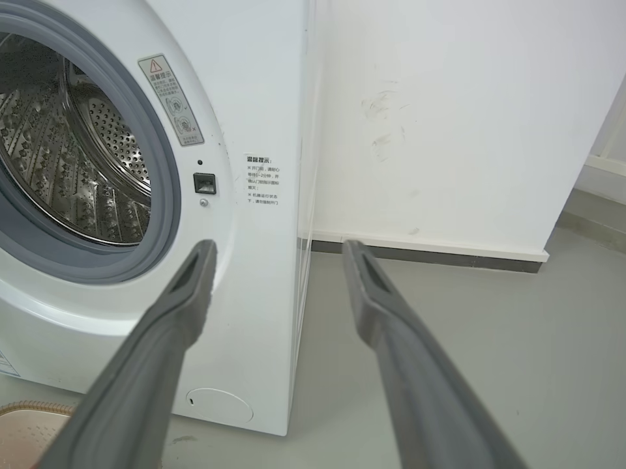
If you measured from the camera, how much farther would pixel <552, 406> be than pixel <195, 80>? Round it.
It's 40 cm farther away.
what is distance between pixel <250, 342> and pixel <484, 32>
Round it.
My estimate is 78 cm.
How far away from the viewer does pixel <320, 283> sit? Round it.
About 92 cm from the camera.
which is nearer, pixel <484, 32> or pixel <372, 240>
Pixel <484, 32>.
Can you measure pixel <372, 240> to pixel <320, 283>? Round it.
About 21 cm.
